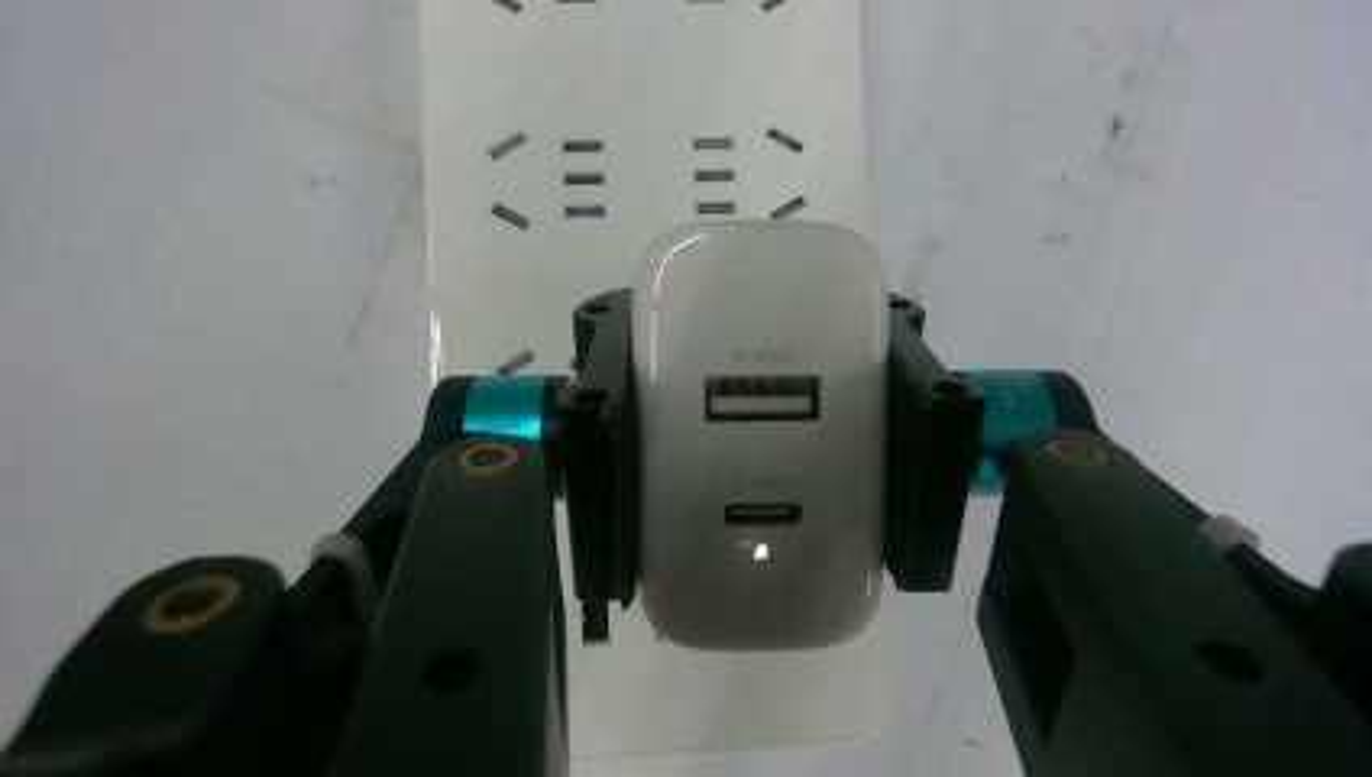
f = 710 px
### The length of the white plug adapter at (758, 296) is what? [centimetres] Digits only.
5.9

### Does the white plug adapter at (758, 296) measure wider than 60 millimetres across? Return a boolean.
False

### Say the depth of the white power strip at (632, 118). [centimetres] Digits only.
13.6

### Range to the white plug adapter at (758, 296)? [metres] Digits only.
0.093

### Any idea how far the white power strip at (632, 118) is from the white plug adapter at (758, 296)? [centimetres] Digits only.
6.2

